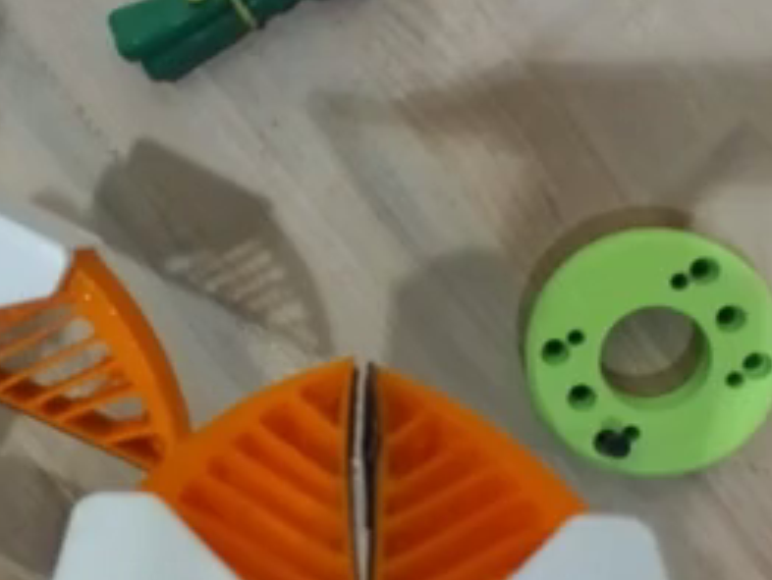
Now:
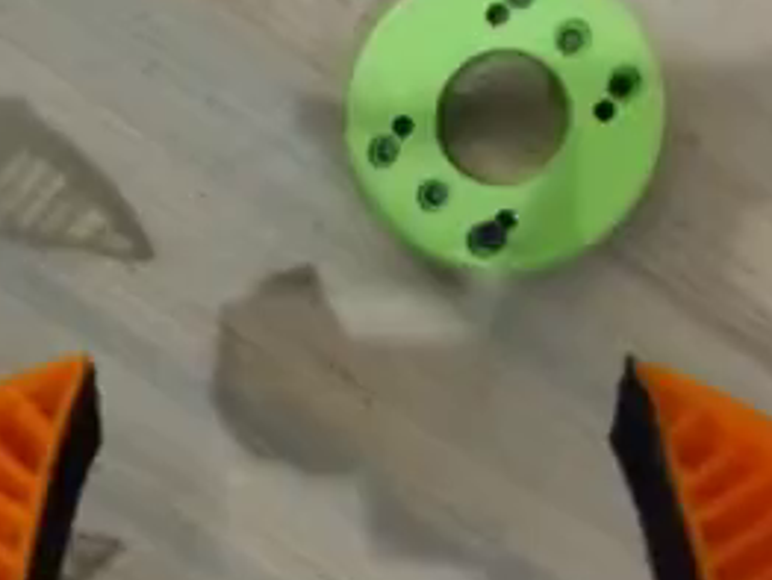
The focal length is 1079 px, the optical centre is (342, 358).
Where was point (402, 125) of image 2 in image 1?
[575, 336]
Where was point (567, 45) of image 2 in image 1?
[723, 321]
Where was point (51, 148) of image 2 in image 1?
[278, 246]
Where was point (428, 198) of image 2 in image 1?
[575, 396]
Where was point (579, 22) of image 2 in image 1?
[738, 308]
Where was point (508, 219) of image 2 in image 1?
[632, 433]
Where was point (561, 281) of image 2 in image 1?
[647, 481]
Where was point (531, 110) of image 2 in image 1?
[674, 348]
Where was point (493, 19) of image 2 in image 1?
[674, 283]
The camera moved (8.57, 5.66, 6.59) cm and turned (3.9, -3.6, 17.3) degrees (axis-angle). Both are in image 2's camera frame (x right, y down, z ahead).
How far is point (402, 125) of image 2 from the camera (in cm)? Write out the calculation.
Same point in image 1: (575, 336)
Lens distortion: small
With the camera's turn undone = (575, 336) rotated by (-3.9, 3.6, -17.3) degrees = (639, 329)
Shift in x = 639 - 402 = 237 px
Pixels from centre = 639 - 342 = 297 px
Depth = (focal length * move right - pixels from centre * move ahead) / shift = (1079 * 8.57 - 297 * 6.59) / 237 = (9247.03 - 1957.23) / 237 = 7289.8 / 237 = 30.8 cm
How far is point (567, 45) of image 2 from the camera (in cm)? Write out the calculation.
Same point in image 1: (723, 321)
Lens distortion: small
With the camera's turn undone = (723, 321) rotated by (-3.9, 3.6, -17.3) degrees = (780, 269)
Shift in y = 269 - 45 = 224 px
Pixels from centre = 269 - 358 = -89 px
Depth = (focal length * move down - pixels from centre * move ahead) / shift = (1079 * 5.66 - (-89) * 6.59) / 224 = (6107.14 - (-586.51)) / 224 = 6693.65 / 224 = 29.9 cm
